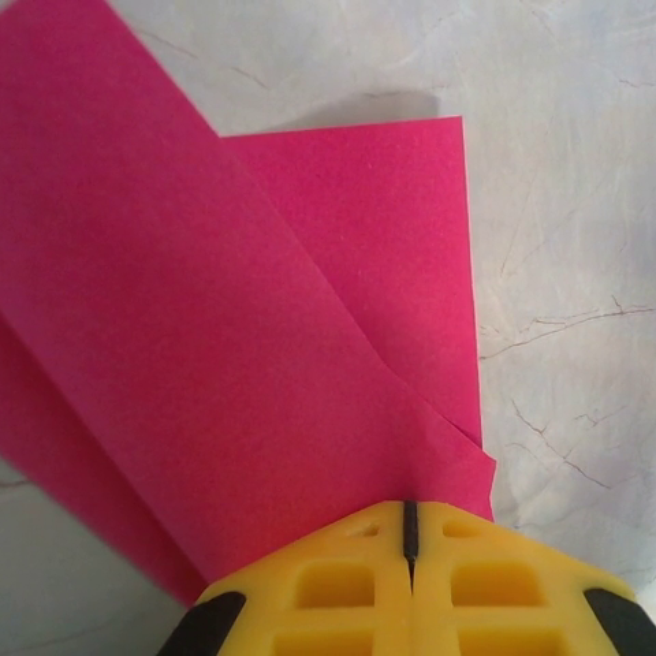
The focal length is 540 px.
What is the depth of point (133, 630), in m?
0.07
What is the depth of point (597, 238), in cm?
12.2
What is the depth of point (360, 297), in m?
0.08
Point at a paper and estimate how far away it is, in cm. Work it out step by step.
Location: (144, 267)
Edges: (50, 413), (290, 230)
Apparent span = √((290 - 50)² + (413 - 230)²) = 302 px
Physical span ≈ 3.4 cm
Distance from the camera = focal length · physical span / apparent span = 540 · 3.4 / 302 = 6.1 cm
